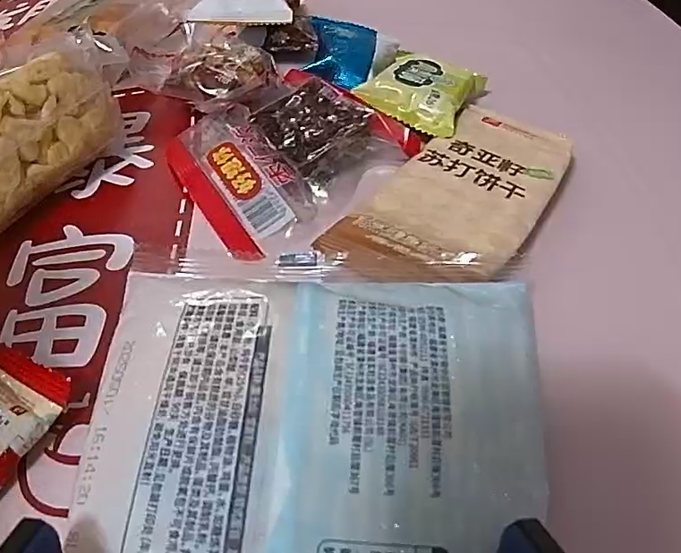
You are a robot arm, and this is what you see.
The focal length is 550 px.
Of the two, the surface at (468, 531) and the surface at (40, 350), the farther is the surface at (40, 350).
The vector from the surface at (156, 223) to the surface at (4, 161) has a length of 6.4 cm.
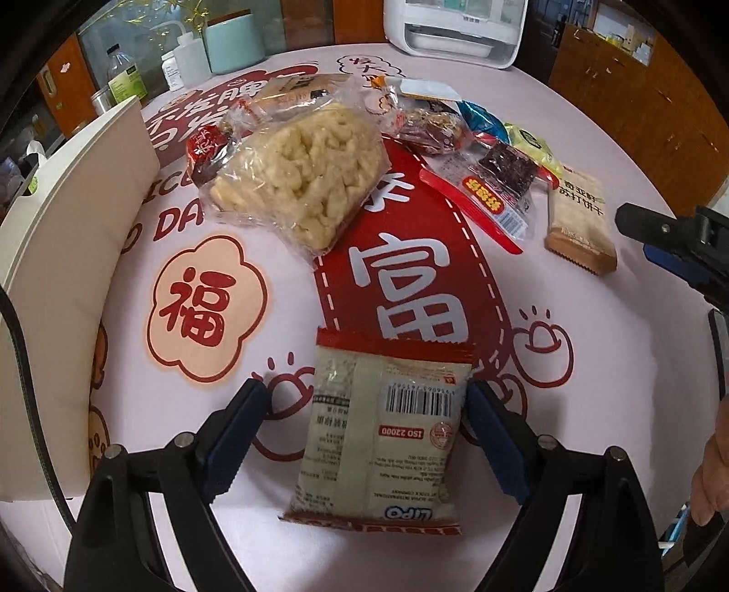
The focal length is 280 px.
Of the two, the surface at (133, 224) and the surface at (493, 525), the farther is the surface at (133, 224).
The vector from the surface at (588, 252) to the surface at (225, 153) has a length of 24.1 cm.
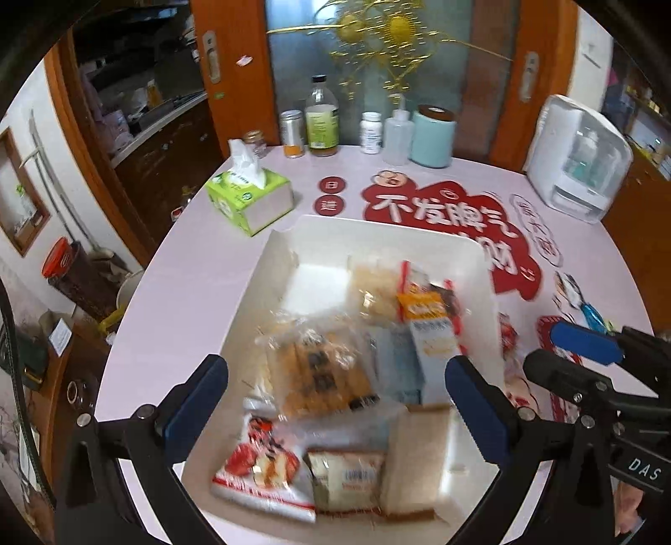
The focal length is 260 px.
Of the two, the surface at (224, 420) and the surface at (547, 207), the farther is the surface at (547, 207).
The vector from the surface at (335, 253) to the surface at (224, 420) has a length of 21.8 cm.
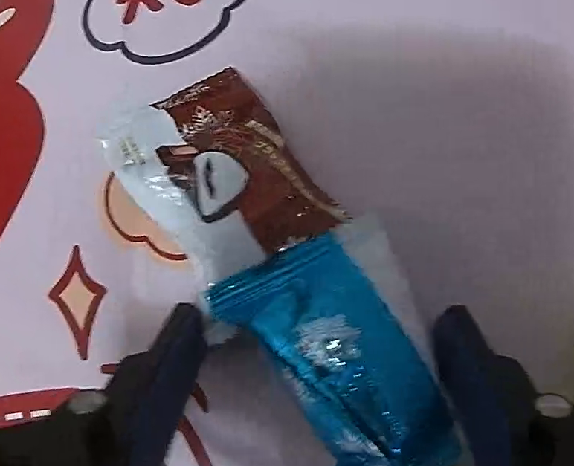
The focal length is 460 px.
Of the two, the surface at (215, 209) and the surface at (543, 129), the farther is the surface at (543, 129).
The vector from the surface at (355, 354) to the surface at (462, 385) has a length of 2.5 cm.
